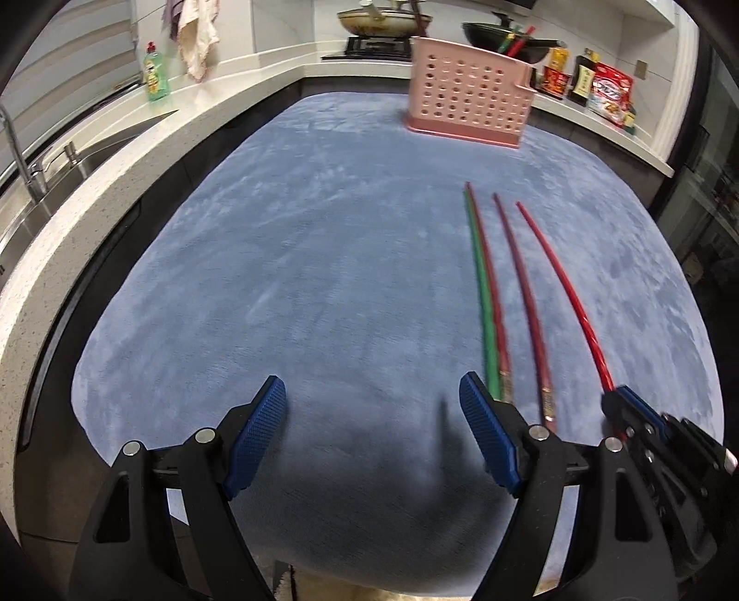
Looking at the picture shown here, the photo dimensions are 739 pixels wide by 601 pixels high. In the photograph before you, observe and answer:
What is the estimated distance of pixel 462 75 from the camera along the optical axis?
0.894ft

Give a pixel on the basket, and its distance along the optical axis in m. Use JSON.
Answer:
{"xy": [466, 108], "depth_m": 0.319}

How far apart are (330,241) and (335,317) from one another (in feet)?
0.22

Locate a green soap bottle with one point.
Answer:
[154,74]

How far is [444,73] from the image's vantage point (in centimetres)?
27.5

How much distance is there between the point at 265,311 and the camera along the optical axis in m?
0.17

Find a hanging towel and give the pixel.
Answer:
[195,37]

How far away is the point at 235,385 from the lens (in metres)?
0.14

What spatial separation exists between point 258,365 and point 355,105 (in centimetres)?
47.6

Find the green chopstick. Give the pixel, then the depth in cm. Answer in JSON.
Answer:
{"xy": [481, 286], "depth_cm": 18.6}

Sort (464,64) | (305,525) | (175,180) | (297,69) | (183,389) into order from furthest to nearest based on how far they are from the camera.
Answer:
(297,69) → (175,180) → (464,64) → (183,389) → (305,525)

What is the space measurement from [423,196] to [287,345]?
0.18 meters

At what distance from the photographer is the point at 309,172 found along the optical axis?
0.875ft

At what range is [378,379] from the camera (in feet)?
0.48

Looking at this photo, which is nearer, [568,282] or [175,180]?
[568,282]

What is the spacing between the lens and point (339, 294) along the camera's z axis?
0.18 m

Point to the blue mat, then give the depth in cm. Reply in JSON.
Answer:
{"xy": [323, 259], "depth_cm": 19.5}

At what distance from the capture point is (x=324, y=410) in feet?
0.45

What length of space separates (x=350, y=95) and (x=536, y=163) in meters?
0.39

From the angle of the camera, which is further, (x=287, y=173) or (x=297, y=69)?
(x=297, y=69)

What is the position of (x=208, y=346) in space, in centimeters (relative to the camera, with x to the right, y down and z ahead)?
(-9.9, 2.9, 15.2)

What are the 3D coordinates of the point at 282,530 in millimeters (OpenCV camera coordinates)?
(-42, 110, 98)
